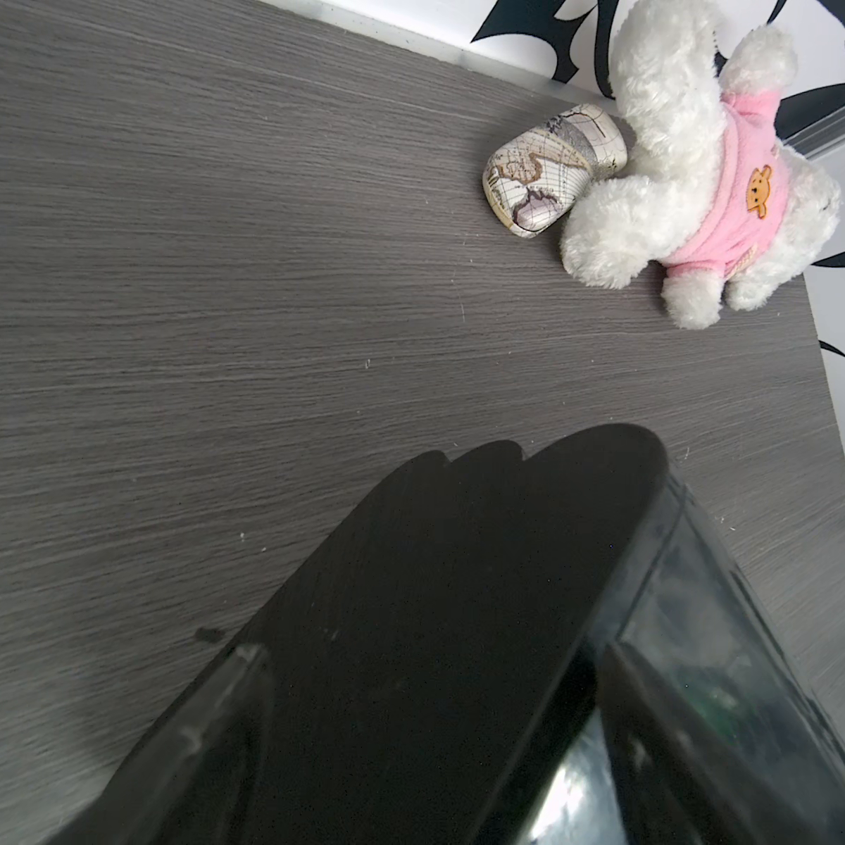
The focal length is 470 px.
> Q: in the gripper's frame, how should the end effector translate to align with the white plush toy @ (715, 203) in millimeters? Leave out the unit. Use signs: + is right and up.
235, 53
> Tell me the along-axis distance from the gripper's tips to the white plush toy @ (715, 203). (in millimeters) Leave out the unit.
347
